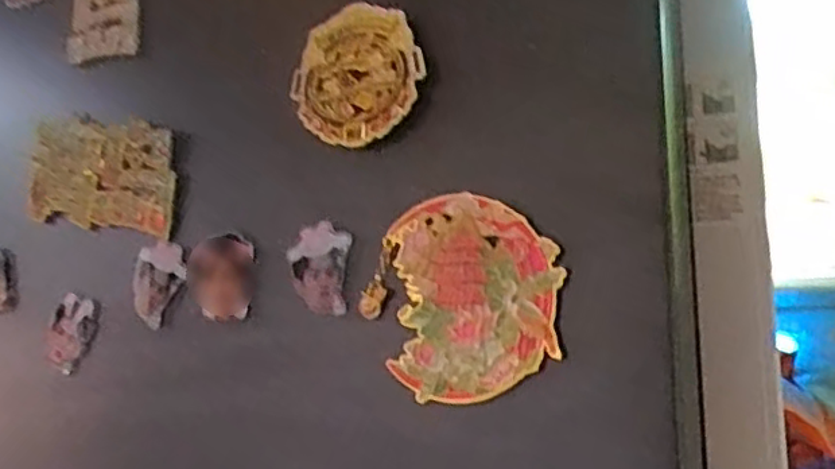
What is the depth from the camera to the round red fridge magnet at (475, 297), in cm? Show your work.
Edge pixels: (463, 192), (463, 404)
True size parallel to the image plane ≈ 8.0 cm
Apparent size = 404 - 192 = 212 px
Focal length ≈ 790 px
Distance = focal length · true size / apparent size = 790 · 8.0 / 212 = 29.8 cm
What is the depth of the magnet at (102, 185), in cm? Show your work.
Edge pixels: (29, 177), (177, 177)
True size parallel to the image plane ≈ 7.6 cm
Apparent size = 177 - 29 = 148 px
Distance = focal length · true size / apparent size = 790 · 7.6 / 148 = 40.6 cm
